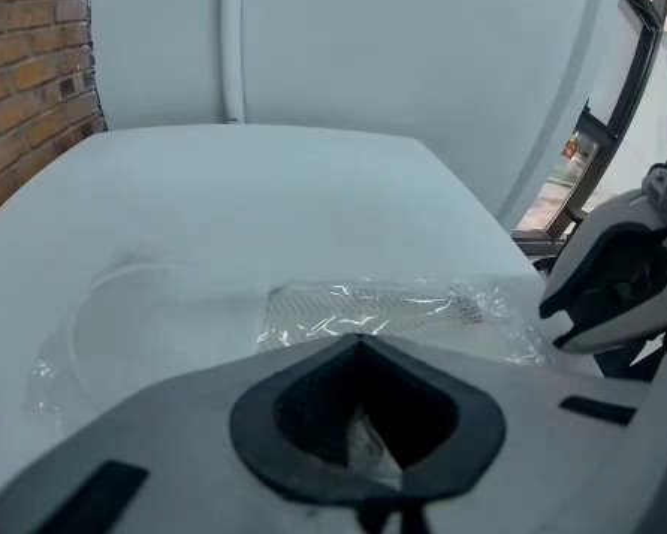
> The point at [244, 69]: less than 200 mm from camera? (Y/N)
N.
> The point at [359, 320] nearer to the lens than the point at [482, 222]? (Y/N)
Y.
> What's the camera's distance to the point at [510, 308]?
Roughly 160 mm.
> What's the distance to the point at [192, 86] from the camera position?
Roughly 373 mm.
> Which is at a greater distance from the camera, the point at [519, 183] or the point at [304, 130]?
The point at [519, 183].
